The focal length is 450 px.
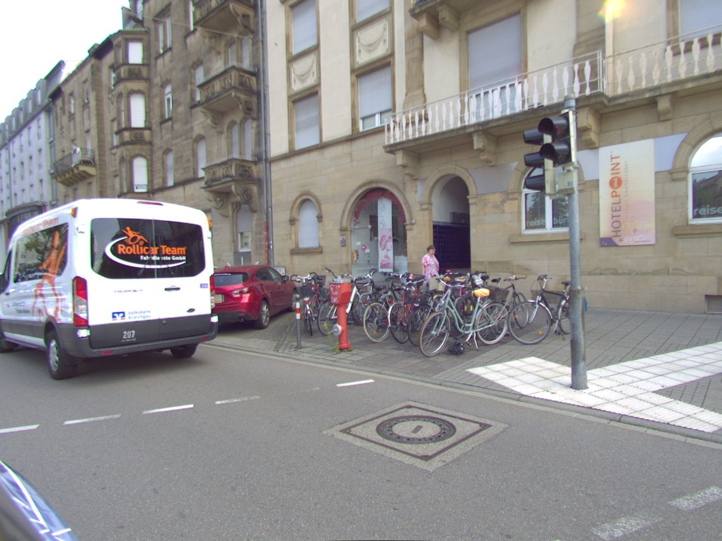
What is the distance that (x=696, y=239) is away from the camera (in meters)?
8.83

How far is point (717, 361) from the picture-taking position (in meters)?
5.58

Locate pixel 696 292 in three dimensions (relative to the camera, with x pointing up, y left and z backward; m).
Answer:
(-0.44, -6.82, -8.85)

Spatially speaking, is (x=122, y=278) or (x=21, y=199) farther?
(x=21, y=199)

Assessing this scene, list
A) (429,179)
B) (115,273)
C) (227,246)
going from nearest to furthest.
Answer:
(115,273) → (227,246) → (429,179)

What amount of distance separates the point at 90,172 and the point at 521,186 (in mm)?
30631

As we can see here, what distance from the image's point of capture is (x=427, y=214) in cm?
1336

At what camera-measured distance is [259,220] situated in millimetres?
19327

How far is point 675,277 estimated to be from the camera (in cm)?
910

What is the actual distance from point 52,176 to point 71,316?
4449 centimetres

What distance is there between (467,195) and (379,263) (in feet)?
12.2

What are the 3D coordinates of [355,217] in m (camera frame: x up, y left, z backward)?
(1.80, 0.18, -15.71)

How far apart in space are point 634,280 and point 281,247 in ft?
41.8

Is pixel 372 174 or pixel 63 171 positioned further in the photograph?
pixel 63 171

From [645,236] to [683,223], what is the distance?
28.2 inches

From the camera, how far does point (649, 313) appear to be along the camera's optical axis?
927 cm

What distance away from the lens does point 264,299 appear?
10.7 metres

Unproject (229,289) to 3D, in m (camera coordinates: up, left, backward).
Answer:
(-0.27, 1.91, -6.68)

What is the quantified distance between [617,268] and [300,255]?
1110 centimetres

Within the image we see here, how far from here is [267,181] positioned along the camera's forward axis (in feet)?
61.8

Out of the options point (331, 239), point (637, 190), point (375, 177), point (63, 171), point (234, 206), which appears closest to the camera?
point (637, 190)

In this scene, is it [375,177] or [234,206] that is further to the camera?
[234,206]

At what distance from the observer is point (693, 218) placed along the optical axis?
9027 mm
